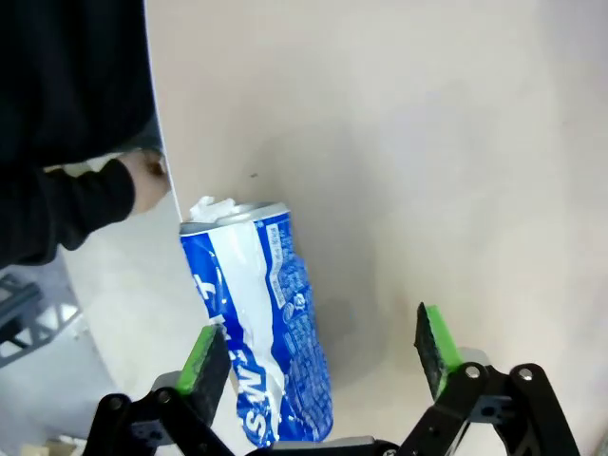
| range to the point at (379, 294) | 18.1cm |
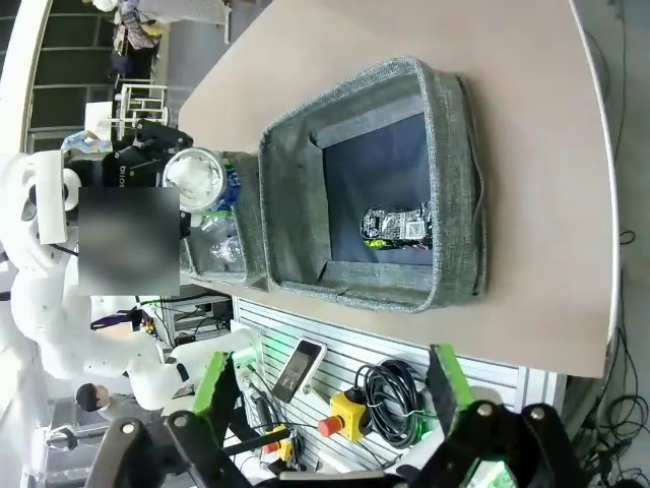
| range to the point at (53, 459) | 335.5cm |
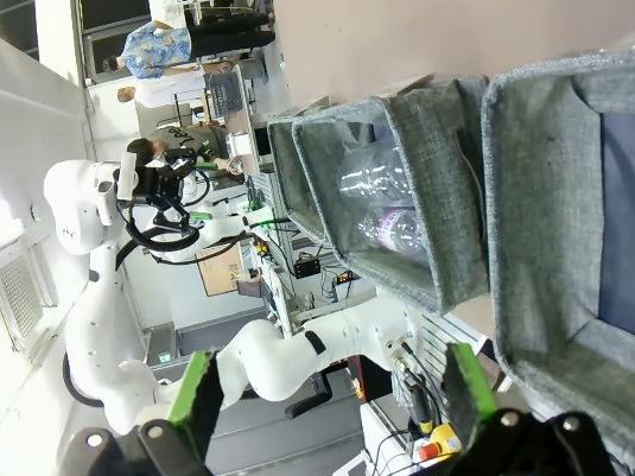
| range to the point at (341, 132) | 61.6cm |
